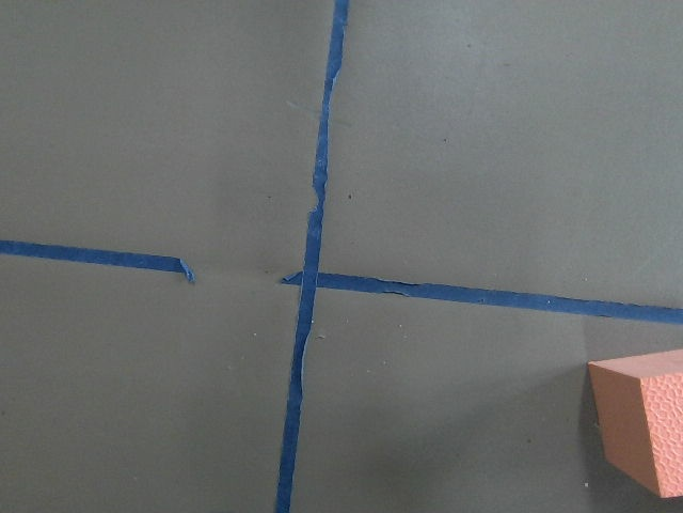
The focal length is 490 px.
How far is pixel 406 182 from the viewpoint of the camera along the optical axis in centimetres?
32.7

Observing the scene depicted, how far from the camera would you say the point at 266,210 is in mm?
333

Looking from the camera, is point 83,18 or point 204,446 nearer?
point 204,446

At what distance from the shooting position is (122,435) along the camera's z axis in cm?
32.9

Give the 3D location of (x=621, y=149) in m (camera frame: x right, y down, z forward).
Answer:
(0.180, -0.068, 0.318)

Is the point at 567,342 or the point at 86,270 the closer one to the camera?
the point at 567,342

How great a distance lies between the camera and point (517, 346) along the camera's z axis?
31.4 centimetres

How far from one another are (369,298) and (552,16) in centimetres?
22.3

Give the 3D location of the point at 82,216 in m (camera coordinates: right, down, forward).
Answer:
(-0.181, -0.027, 0.342)

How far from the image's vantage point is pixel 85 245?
34.1cm

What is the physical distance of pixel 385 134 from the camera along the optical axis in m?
0.331

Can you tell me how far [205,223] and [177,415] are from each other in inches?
5.06

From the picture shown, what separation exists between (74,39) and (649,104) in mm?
397

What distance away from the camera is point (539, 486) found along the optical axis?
0.307 metres

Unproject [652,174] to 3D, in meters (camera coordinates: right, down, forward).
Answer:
(0.198, -0.051, 0.315)

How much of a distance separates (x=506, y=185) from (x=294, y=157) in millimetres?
142

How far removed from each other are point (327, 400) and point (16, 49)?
33.4 centimetres

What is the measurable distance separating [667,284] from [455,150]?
15.8cm

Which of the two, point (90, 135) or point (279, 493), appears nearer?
point (279, 493)

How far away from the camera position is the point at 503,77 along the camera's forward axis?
12.89 inches

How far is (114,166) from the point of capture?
34.3 cm
